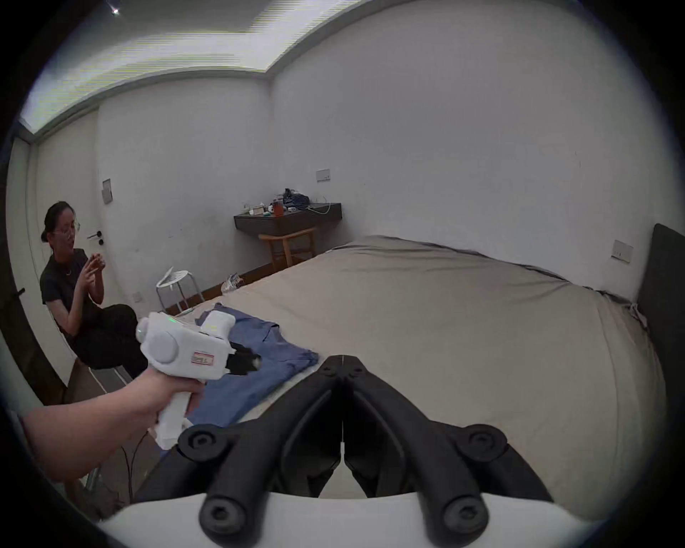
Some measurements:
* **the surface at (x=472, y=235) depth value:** 1003mm.
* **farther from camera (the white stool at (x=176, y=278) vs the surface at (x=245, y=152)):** The surface at (x=245, y=152).
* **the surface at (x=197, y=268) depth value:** 1674mm.
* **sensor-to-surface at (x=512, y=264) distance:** 868mm.
